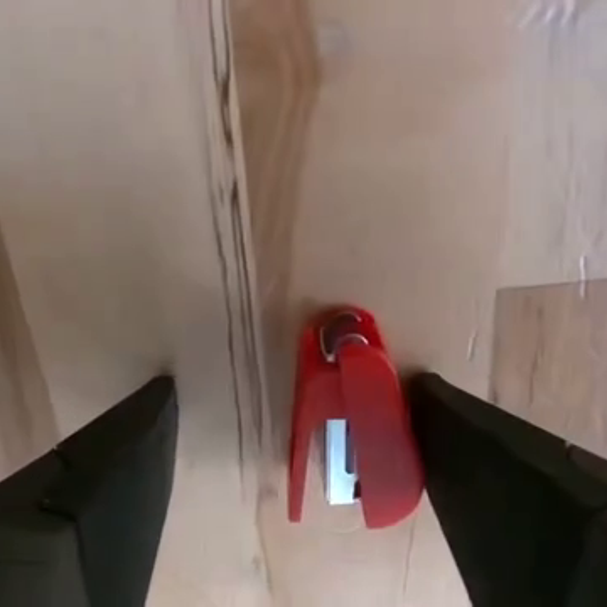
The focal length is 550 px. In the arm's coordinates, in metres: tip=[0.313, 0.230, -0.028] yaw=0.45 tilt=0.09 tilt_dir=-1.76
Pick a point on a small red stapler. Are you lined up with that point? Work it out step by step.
Small red stapler: pixel (349, 418)
Going straight down, the gripper lands at: (303, 397)
Error right in the picture ≈ 0.005 m
Error up in the picture ≈ 0.012 m (measured in the arm's xy plane; from this camera angle, the point appears below the landing spot)
Picture right, in the arm's axes = (cos(yaw), sin(yaw)) = (cos(0.45), sin(0.45)) = (0.900, 0.435)
Picture up, in the arm's axes = (-sin(yaw), cos(yaw)) = (-0.435, 0.900)
Move = error right · picture right + error up · picture up = 0.005 · (0.900, 0.435) + 0.012 · (-0.435, 0.900) = (-0.001, 0.013) m
Target = tip + move = (0.313, 0.230) + (-0.001, 0.013) = (0.312, 0.243) m
Distance to move = √((-0.001)² + 0.013²) = 0.013 m
Lined up (within 0.02 m)? 0.013 < 0.02, so yes
